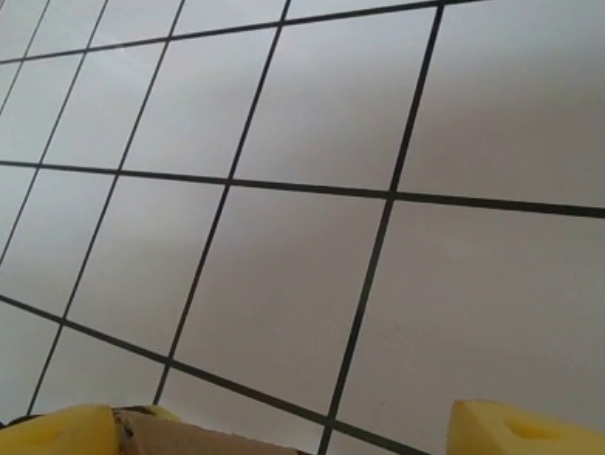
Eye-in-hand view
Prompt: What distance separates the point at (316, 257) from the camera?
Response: 28.4 centimeters.

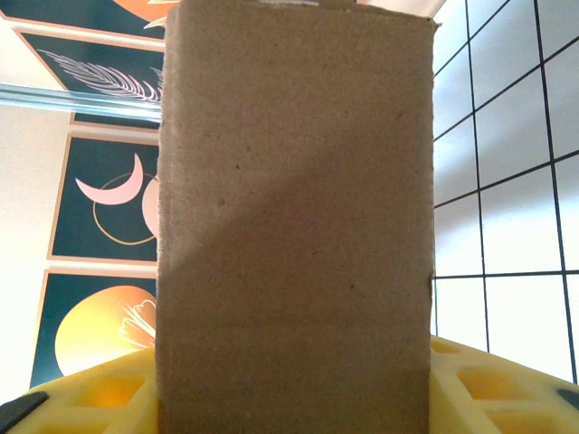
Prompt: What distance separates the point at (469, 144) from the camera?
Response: 44.3 centimeters.

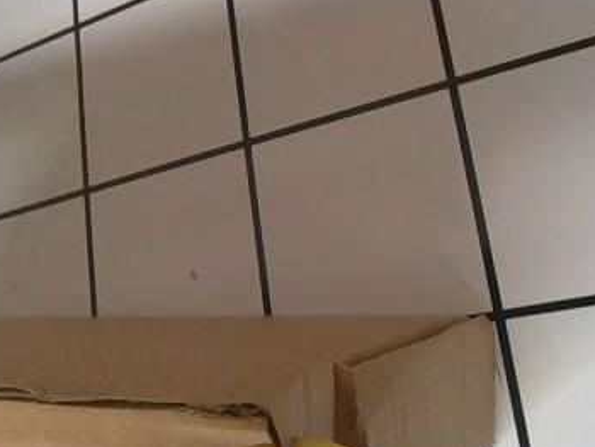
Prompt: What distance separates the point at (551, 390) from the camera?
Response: 25.5 centimeters.

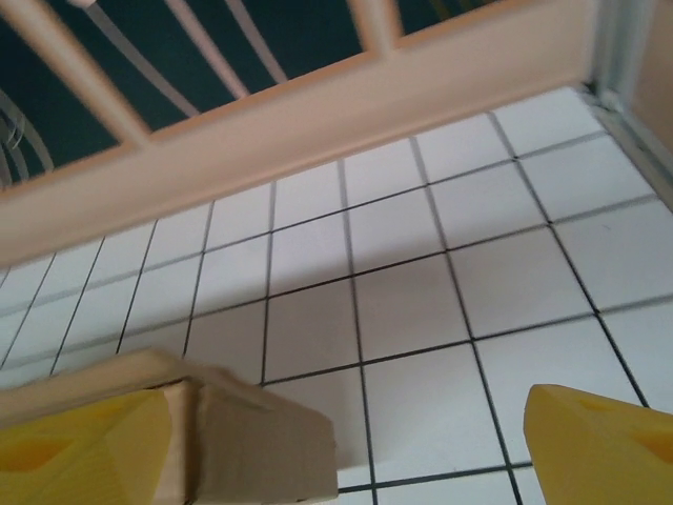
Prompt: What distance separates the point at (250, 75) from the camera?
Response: 50.5 centimeters.

